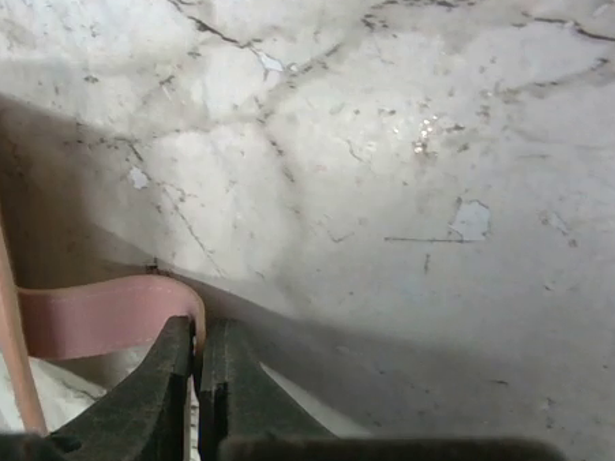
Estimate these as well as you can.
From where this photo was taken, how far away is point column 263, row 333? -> 0.144 m.
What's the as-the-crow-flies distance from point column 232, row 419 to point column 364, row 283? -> 0.051 m.
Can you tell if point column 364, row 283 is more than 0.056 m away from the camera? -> Yep.
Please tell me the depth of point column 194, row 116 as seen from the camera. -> 0.132 m.
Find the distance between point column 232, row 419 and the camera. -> 0.082 m.
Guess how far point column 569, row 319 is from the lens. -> 0.107 m.
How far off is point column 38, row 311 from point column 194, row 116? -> 0.087 m.
